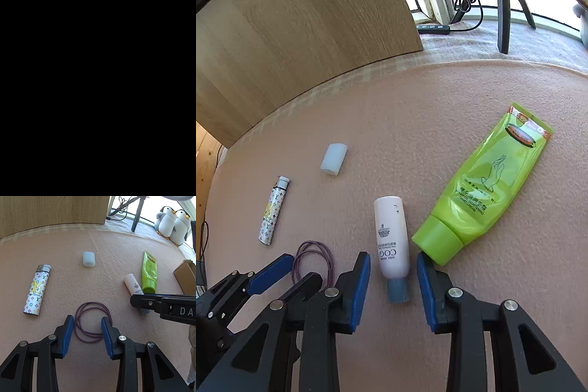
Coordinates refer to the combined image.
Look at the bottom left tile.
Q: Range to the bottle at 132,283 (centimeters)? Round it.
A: approx. 15 centimeters
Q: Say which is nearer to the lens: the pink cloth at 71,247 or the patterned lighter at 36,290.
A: the patterned lighter
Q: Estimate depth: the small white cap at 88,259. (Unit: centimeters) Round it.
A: approx. 16 centimeters
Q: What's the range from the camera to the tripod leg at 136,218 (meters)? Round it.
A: approx. 0.25 meters
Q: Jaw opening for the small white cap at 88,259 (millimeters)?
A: approx. 22 millimeters
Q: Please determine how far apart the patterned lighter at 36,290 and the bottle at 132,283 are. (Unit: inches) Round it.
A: approx. 6 inches
